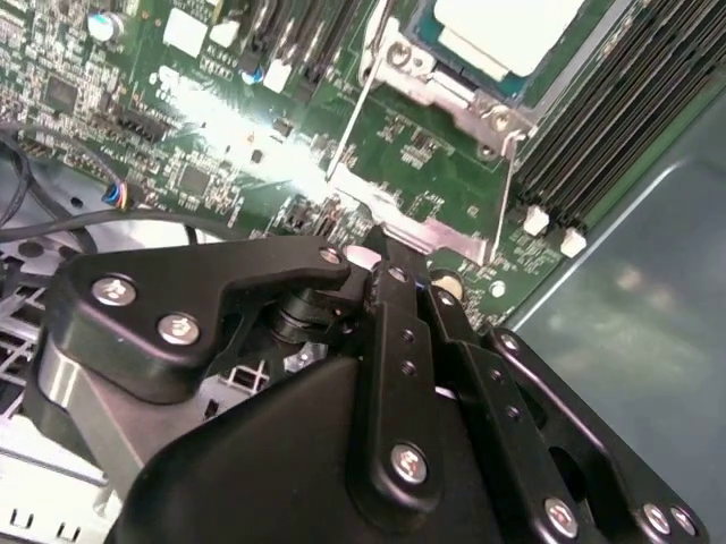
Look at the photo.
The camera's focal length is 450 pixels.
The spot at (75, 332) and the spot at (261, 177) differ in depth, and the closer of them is the spot at (75, 332).
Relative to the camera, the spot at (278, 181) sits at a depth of 0.19 meters.
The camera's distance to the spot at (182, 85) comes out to 0.17 meters.
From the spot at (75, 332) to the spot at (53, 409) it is 0.02 meters.
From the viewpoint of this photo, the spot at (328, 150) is 0.19 meters away.
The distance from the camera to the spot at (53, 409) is 0.08 meters.
